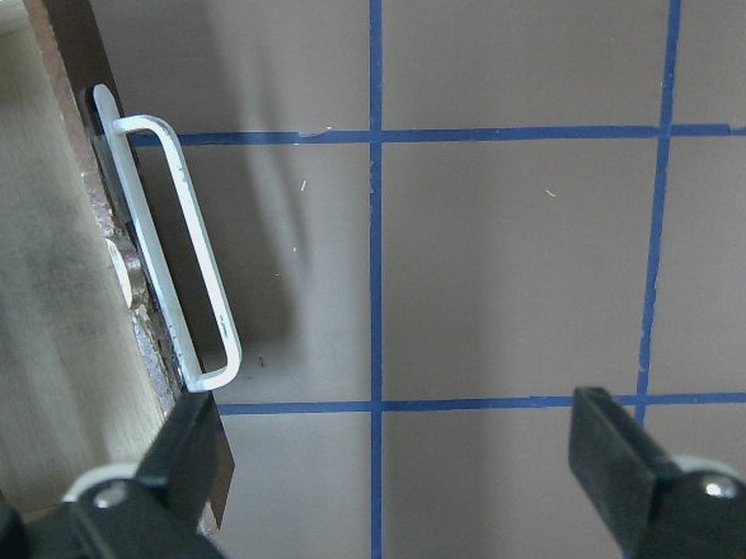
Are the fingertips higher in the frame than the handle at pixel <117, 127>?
no

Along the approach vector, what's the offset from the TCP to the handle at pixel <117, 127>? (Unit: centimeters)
20.1 cm

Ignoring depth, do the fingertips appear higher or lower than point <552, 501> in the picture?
higher

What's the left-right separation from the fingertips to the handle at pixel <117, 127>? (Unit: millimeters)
left 150 mm

